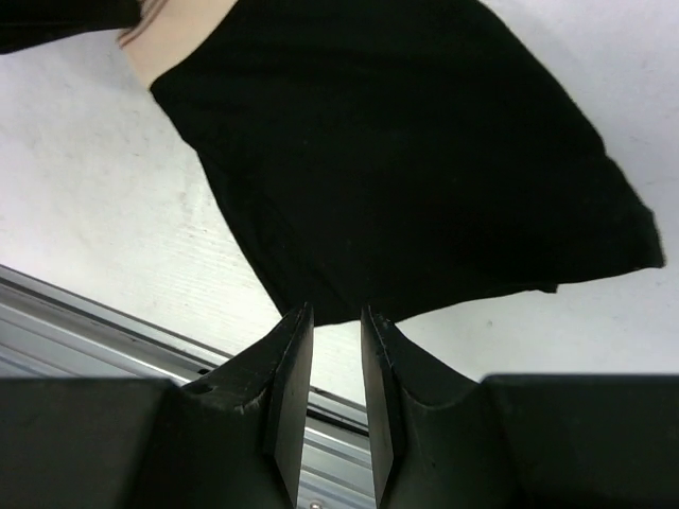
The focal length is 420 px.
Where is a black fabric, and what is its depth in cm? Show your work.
Pixel: (399, 163)
Edges: (209, 180), (580, 111)
Span in the image = √((580 - 209)² + (180 - 111)²) = 377 px
Physical span ≈ 19.0 cm
Distance from the camera = focal length × physical span / span in the image = 420 × 19.0 / 377 = 21.2 cm
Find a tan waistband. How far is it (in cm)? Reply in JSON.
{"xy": [175, 27], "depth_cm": 20.8}
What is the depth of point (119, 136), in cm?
24.5
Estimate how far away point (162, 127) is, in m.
0.236
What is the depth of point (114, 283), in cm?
29.3
